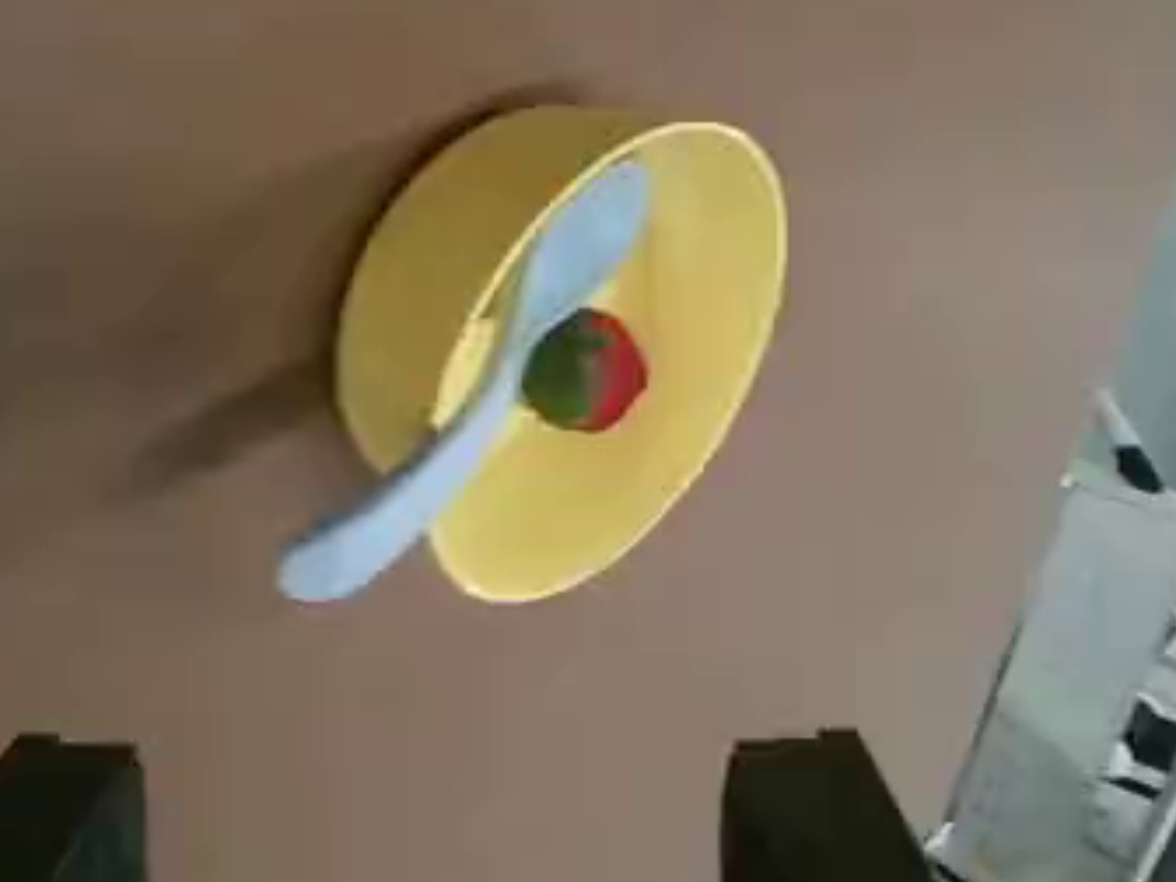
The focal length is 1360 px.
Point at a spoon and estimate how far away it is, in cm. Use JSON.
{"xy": [596, 229], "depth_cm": 32.6}
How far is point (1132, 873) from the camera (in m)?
2.702
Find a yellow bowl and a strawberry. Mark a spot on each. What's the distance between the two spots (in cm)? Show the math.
Yellow bowl: pixel (565, 502), depth ~ 34.5 cm
Strawberry: pixel (586, 369), depth ~ 33.2 cm
Gap in the image plane ~ 3.5 cm
Depth gap = 34.5 - 33.2 = 1.3 cm
Total distance = sqrt(gap in the image plane**2 + depth gap**2) = sqrt(3.5**2 + 1.3**2) = 3.7 cm
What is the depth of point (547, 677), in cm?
44.2
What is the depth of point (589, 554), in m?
0.336
